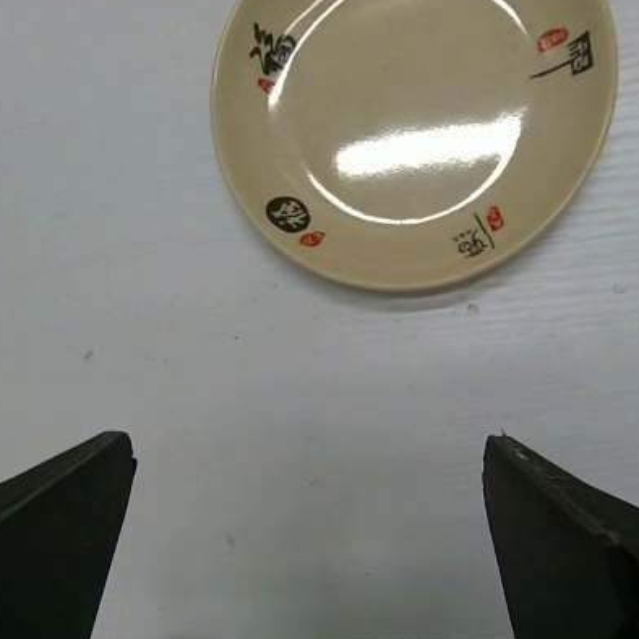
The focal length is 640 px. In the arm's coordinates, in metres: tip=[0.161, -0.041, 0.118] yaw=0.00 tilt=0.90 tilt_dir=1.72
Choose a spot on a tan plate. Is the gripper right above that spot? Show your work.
Tan plate: at (409, 127)
Spot straight below the gripper: (365, 418)
Offset right in the picture ≈ 0.018 m
Offset up in the picture ≈ 0.115 m
Picture right, in the arm's axes = (cos(yaw), sin(yaw)) = (cos(0.00), sin(0.00)) = (1.000, 0.000)
Picture up, in the arm's axes = (-sin(yaw), cos(yaw)) = (0.000, 1.000)
Move = offset right · picture right + offset up · picture up = 0.018 · (1.000, 0.000) + 0.115 · (0.000, 1.000) = (0.018, 0.115) m
Goal = tip + move = (0.161, -0.041) + (0.018, 0.115) = (0.179, 0.074) m
Distance to move = √(0.018² + 0.115²) = 0.116 m
Lined up (within 0.02 m)? 0.116 ≥ 0.02, so no
